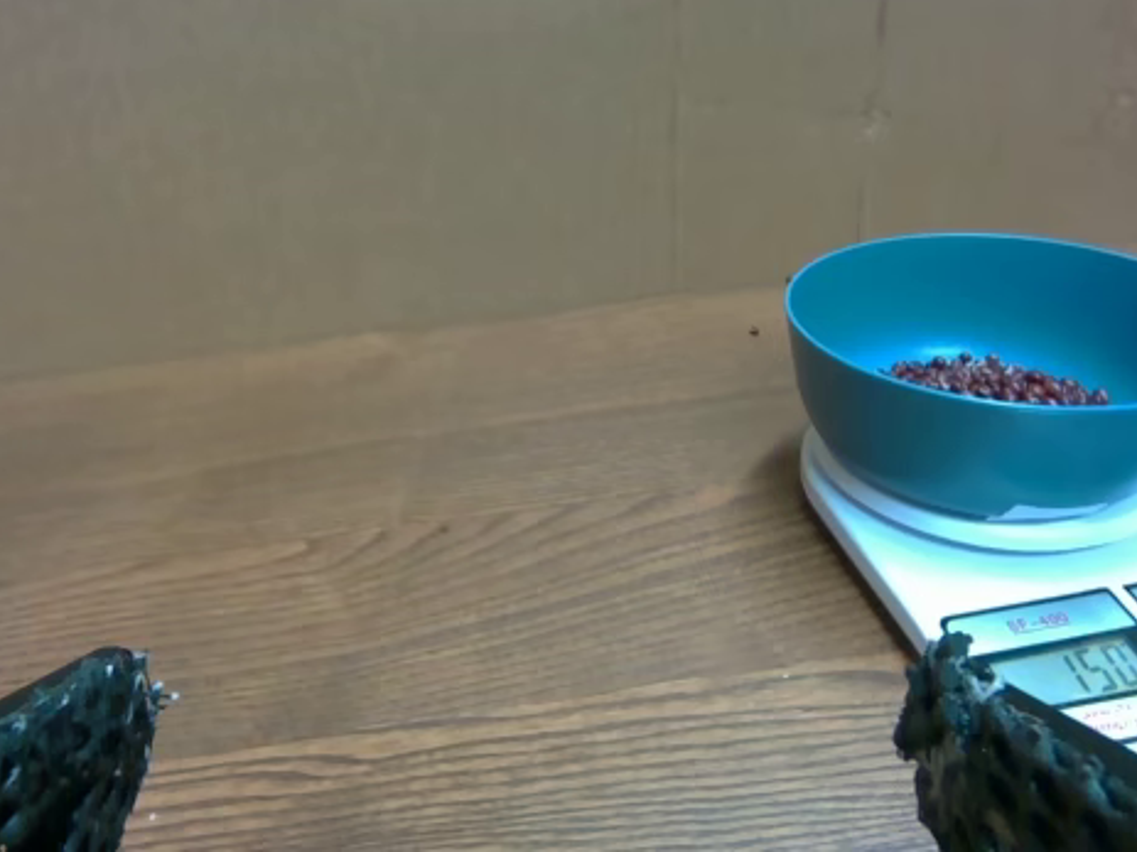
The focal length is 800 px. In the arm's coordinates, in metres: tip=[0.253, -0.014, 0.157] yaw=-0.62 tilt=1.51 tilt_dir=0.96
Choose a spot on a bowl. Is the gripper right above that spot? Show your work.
Bowl: pixel (1091, 315)
Where the gripper would land: below the picture
Gap right in the picture ≈ 0.246 m
Gap up in the picture ≈ 0.274 m
Picture right, in the arm's axes = (cos(yaw), sin(yaw)) = (cos(-0.62), sin(-0.62)) = (0.814, -0.581)
Picture up, in the arm's axes = (-sin(yaw), cos(yaw)) = (0.581, 0.814)
Move = gap right · picture right + gap up · picture up = 0.246 · (0.814, -0.581) + 0.274 · (0.581, 0.814) = (0.359, 0.080) m
Target = tip + move = (0.253, -0.014) + (0.359, 0.080) = (0.612, 0.066) m
Length of the move = √(0.359² + 0.080²) = 0.368 m
Lined up (within 0.02 m)? 0.368 ≥ 0.02, so no
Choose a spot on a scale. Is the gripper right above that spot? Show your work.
Scale: pixel (1135, 607)
Where the gripper would land: below the picture
Gap right in the picture ≈ 0.205 m
Gap up in the picture ≈ 0.150 m
Picture right, in the arm's axes = (cos(yaw), sin(yaw)) = (cos(-0.62), sin(-0.62)) = (0.814, -0.581)
Picture up, in the arm's axes = (-sin(yaw), cos(yaw)) = (0.581, 0.814)
Move = gap right · picture right + gap up · picture up = 0.205 · (0.814, -0.581) + 0.150 · (0.581, 0.814) = (0.254, 0.003) m
Target = tip + move = (0.253, -0.014) + (0.254, 0.003) = (0.507, -0.011) m
Length of the move = √(0.254² + 0.003²) = 0.254 m
Lined up (within 0.02 m)? 0.254 ≥ 0.02, so no
